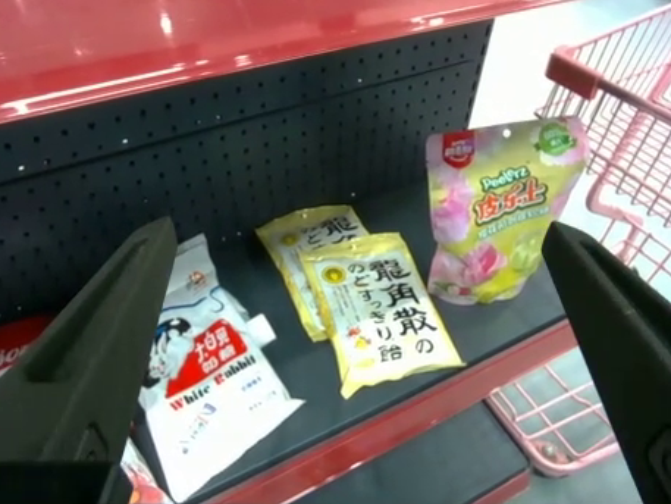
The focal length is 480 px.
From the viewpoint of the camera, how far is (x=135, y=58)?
5.36 inches

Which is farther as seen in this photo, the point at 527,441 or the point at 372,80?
the point at 527,441

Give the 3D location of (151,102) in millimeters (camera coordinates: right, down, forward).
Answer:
(-183, -149, 475)

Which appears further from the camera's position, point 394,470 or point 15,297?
point 394,470

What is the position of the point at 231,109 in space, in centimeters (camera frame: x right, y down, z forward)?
(-11.3, -15.3, 51.9)

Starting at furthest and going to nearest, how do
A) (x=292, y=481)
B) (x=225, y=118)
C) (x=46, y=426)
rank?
(x=225, y=118) → (x=292, y=481) → (x=46, y=426)

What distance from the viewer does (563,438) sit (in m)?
0.89

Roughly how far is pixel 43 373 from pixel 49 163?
1.502 ft

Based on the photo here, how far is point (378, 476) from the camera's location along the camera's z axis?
0.81m

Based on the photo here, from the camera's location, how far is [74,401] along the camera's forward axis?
2.93 inches

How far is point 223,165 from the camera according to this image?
55.5cm

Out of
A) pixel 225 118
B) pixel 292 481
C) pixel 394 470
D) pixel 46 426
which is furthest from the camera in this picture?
pixel 394 470

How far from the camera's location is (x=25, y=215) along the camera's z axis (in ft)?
1.57

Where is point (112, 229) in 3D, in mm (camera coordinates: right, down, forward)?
(-251, -24, 535)

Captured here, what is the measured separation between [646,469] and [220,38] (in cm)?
15.0

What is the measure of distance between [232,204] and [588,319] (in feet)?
1.71

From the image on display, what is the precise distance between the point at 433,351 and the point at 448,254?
10.5 cm

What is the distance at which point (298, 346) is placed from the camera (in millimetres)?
516

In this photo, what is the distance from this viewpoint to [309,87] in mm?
548

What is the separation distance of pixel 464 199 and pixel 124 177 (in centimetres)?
35.4

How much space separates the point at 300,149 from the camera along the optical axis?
59.1cm

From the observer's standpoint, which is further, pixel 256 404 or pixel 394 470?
pixel 394 470

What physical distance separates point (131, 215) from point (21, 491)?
517mm
